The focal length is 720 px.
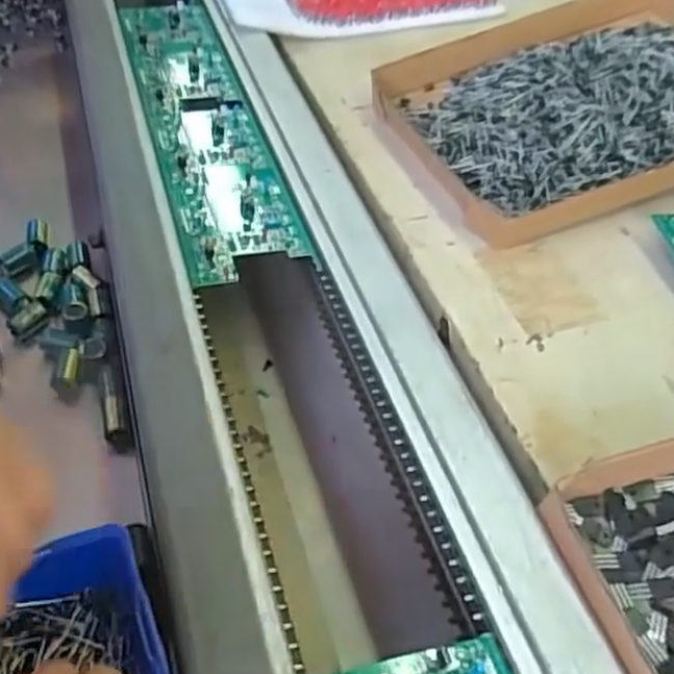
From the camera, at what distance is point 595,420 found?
1.509 feet

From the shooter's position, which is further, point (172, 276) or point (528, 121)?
point (528, 121)

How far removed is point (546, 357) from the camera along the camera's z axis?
0.50m

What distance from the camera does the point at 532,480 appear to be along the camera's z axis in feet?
1.47

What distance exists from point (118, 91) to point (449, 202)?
0.32 meters

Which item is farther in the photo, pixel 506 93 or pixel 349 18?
pixel 349 18

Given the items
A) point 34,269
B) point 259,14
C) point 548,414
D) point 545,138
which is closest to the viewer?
point 548,414

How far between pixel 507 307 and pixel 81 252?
0.33m

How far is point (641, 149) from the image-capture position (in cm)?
60.0

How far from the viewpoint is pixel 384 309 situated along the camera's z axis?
497mm

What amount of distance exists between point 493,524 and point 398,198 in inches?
11.78

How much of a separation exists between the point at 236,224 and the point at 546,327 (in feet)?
0.78

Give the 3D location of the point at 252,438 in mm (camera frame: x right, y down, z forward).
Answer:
(-66, 76, 547)

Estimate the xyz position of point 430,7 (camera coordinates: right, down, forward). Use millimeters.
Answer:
(105, -378, 826)

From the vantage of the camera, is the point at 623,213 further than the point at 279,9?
No

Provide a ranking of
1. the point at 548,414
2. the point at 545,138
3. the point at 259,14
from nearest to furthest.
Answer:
the point at 548,414 < the point at 545,138 < the point at 259,14

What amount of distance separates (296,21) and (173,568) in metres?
0.64

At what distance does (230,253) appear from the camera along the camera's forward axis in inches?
20.67

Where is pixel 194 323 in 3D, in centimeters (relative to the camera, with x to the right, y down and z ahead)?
(-9.5, -1.0, 46.8)

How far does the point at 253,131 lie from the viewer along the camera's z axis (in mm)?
641

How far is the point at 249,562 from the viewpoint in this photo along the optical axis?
0.36 metres

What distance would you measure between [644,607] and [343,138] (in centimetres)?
45.5

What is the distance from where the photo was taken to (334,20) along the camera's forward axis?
2.624ft
